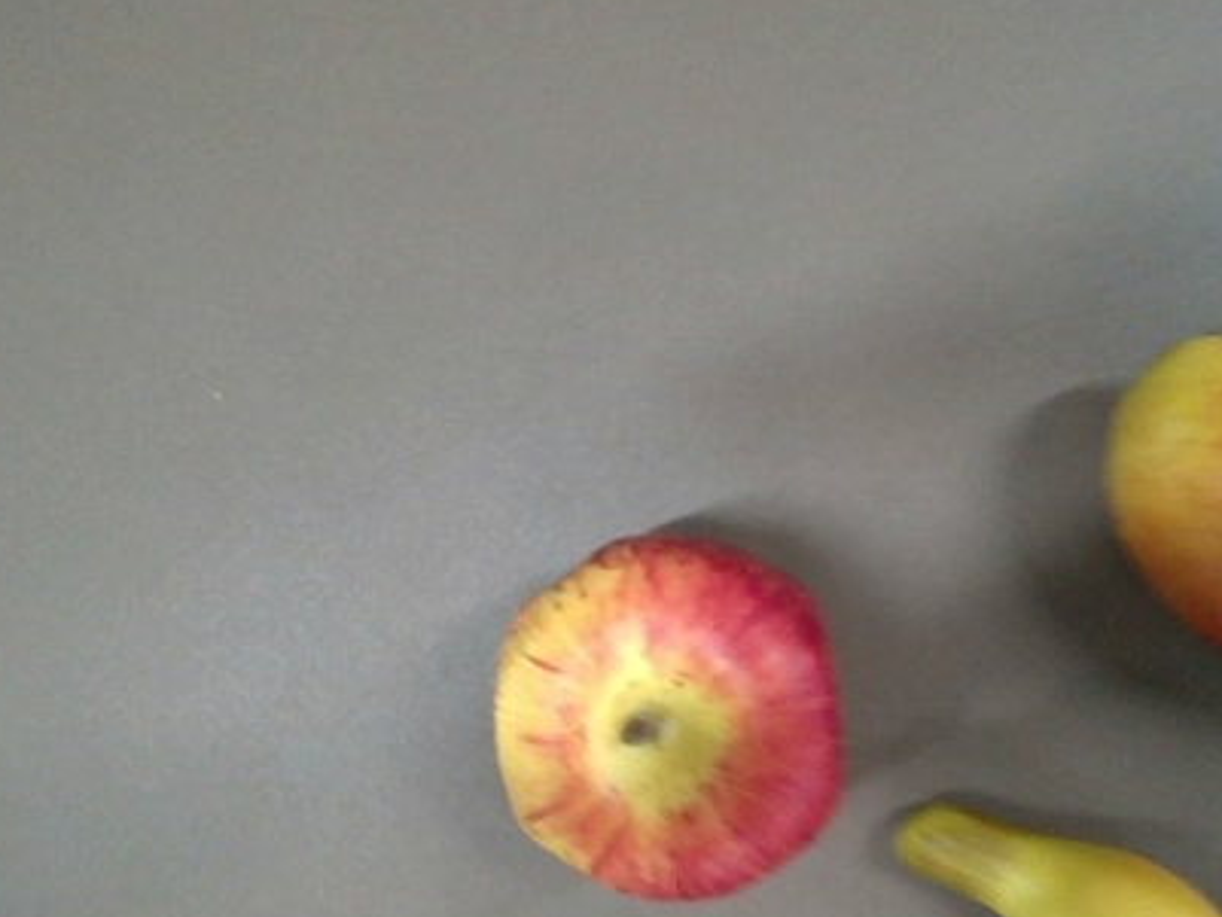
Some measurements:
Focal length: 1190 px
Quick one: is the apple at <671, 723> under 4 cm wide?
no
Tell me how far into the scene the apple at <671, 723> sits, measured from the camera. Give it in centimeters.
Looks like 21.3 cm.
